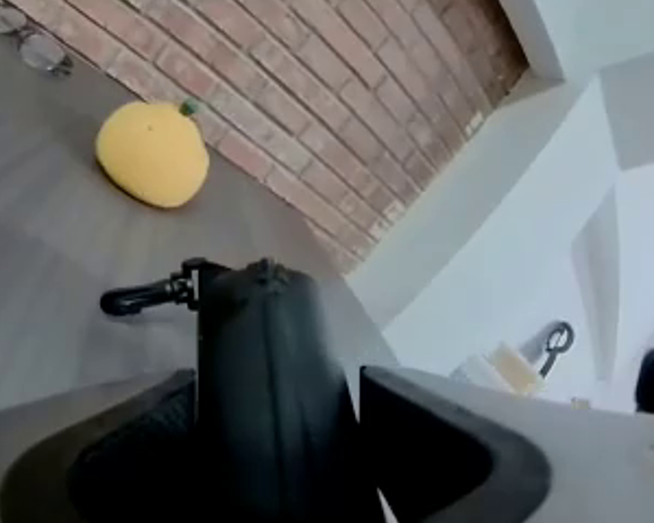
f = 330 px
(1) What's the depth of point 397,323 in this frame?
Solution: 75.0 cm
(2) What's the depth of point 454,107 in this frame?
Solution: 72.1 cm
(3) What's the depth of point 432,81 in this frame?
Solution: 66.0 cm
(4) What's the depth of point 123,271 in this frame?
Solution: 17.0 cm
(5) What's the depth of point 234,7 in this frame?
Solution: 43.7 cm
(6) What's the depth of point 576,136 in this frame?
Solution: 65.8 cm
